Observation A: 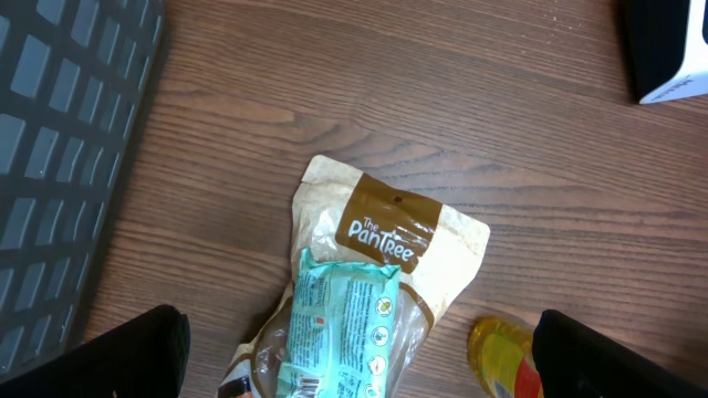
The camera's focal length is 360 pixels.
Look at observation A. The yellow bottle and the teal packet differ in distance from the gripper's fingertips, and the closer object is the teal packet.
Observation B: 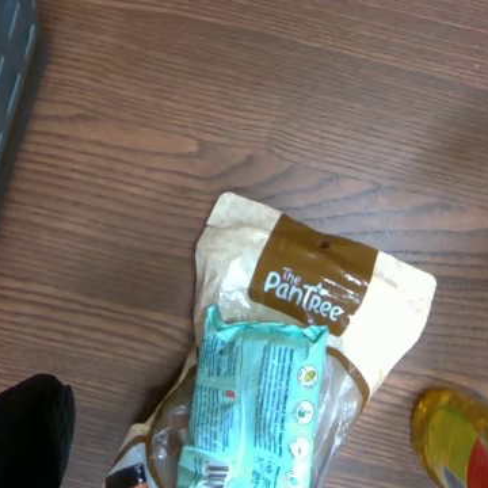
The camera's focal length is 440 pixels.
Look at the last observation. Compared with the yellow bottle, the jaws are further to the left in the image.
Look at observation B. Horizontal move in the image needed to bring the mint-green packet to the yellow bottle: right.
